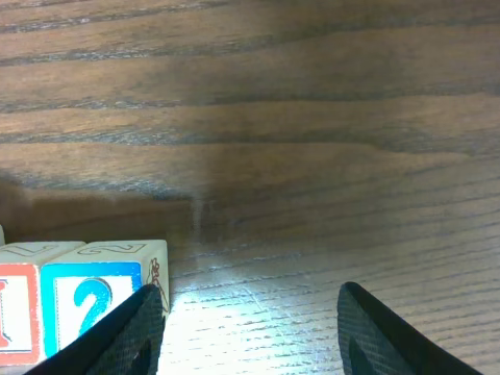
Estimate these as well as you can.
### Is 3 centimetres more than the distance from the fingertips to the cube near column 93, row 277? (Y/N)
N

